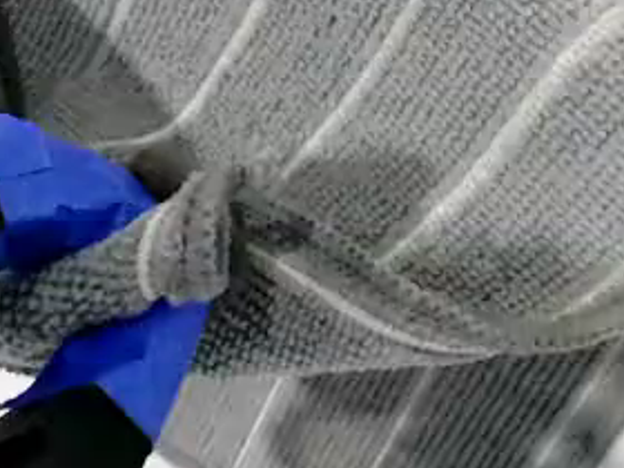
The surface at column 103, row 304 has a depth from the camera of 5 inches.
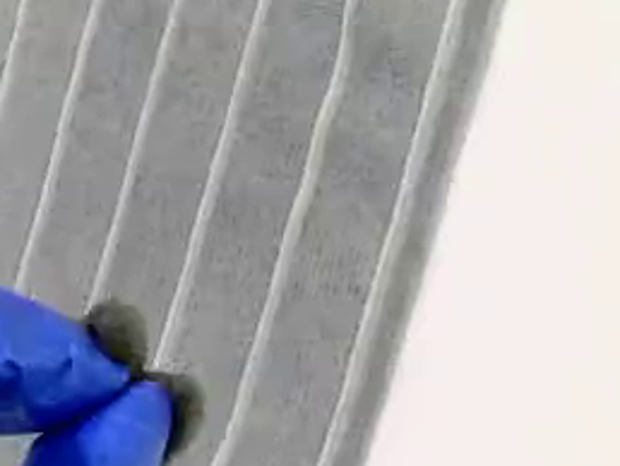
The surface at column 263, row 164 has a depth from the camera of 10 inches.
